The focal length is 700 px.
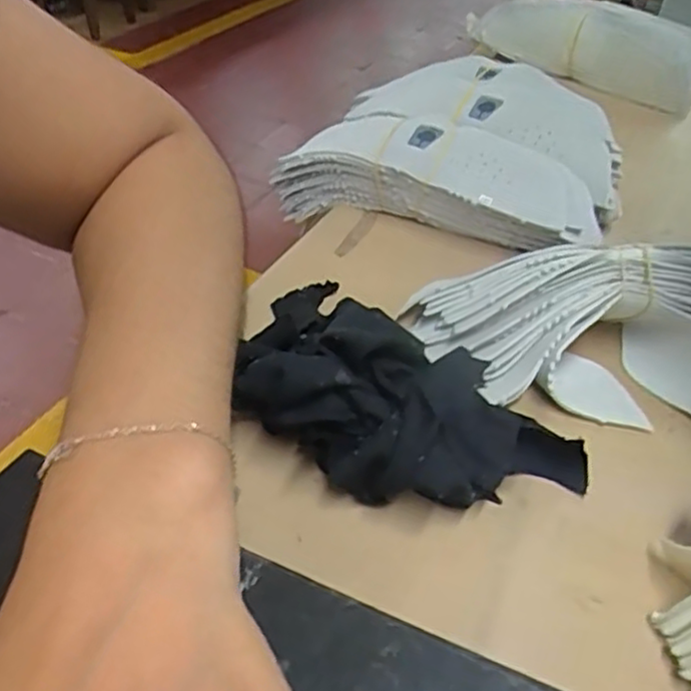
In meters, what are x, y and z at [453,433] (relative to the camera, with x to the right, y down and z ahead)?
(0.041, 0.034, 0.268)

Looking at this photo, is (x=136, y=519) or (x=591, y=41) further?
(x=591, y=41)

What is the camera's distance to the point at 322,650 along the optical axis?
213mm

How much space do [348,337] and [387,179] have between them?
0.181m

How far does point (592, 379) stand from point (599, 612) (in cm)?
12.3

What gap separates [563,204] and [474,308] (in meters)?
0.116

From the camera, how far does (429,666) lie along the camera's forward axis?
21.2 cm

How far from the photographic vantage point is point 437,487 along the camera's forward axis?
262mm

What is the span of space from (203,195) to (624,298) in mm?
200

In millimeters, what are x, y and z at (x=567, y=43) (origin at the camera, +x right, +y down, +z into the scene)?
(199, -271, 630)

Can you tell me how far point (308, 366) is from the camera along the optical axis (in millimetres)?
273

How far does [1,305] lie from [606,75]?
1.366m

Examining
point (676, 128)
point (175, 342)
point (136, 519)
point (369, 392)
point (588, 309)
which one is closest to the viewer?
point (136, 519)

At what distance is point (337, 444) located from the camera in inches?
10.64

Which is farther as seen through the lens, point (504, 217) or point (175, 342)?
point (504, 217)

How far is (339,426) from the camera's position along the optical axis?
0.889 feet

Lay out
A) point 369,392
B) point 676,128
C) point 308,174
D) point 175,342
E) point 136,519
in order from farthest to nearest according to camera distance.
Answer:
1. point 676,128
2. point 308,174
3. point 369,392
4. point 175,342
5. point 136,519

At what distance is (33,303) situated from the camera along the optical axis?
5.012ft

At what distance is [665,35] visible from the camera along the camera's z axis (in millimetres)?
612

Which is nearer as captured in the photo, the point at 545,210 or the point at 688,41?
the point at 545,210

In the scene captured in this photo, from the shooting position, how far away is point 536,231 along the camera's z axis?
1.331 feet

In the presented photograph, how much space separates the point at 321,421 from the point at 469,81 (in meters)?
0.307

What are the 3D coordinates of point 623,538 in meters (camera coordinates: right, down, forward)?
(0.111, 0.077, 0.277)
